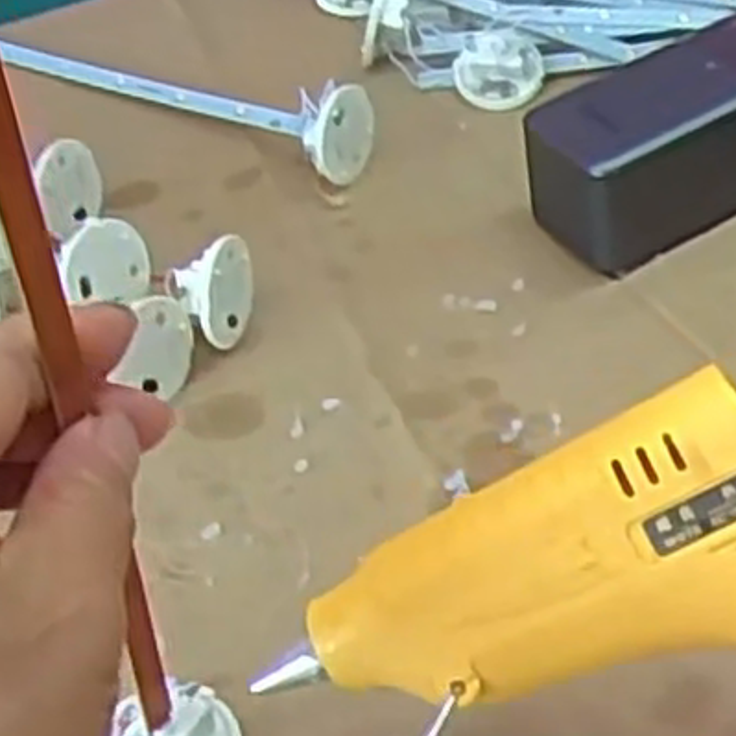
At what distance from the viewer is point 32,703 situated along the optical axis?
0.205 metres

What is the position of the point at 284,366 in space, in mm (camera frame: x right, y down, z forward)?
(-29, -1, 469)

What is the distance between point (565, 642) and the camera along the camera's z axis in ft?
0.958

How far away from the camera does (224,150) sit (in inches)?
22.49

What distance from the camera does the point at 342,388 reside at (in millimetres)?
457

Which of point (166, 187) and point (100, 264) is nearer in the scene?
point (100, 264)

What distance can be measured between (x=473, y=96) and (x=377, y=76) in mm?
47

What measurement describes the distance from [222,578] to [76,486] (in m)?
0.159

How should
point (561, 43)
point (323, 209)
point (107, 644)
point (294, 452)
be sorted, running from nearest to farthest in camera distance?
point (107, 644), point (294, 452), point (323, 209), point (561, 43)

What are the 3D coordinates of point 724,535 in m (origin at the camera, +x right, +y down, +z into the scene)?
(0.077, 0.036, 0.278)

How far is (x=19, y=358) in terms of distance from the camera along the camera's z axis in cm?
24.4

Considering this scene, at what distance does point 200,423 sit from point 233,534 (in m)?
0.055

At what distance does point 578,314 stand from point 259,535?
0.498ft

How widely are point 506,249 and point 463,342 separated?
57 mm

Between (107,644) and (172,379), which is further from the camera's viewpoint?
(172,379)

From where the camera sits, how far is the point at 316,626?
31.4cm

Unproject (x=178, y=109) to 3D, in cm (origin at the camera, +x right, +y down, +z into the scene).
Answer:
(-8.3, -11.4, 59.1)

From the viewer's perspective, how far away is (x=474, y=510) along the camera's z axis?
0.303 m

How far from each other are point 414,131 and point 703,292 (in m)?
0.165

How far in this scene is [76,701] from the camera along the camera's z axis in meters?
0.212

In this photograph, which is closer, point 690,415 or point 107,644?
point 107,644

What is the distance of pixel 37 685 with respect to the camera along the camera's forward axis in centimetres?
20.6

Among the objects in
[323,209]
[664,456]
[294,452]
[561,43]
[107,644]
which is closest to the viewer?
[107,644]
